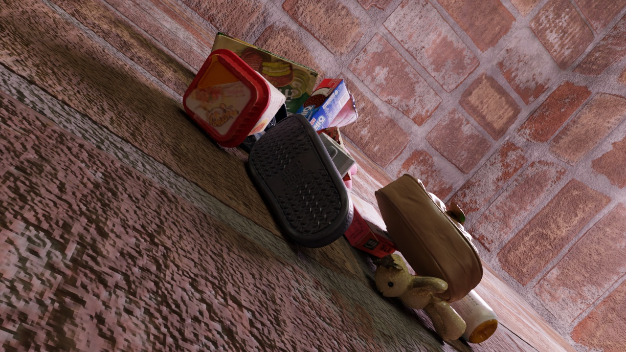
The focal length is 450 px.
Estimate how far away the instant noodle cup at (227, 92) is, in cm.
68.0
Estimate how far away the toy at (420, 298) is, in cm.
62.2
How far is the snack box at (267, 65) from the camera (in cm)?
100.7
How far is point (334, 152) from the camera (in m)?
0.886
